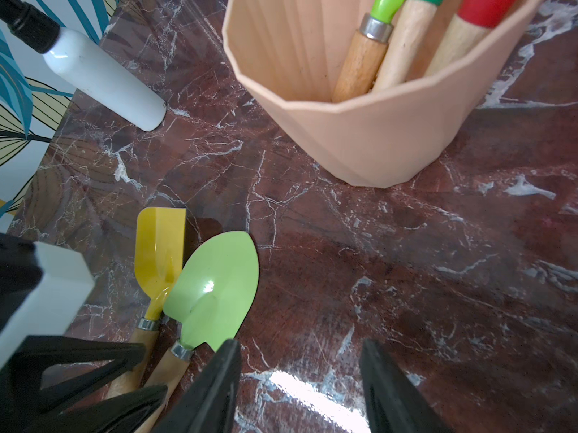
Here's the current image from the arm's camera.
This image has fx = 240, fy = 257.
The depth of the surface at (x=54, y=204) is 15.2 in.
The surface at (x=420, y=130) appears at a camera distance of 4.0 in.
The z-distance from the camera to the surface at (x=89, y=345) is 6.9 in.
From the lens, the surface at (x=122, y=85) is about 11.2 in away.
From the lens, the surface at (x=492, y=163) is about 6.6 in away.
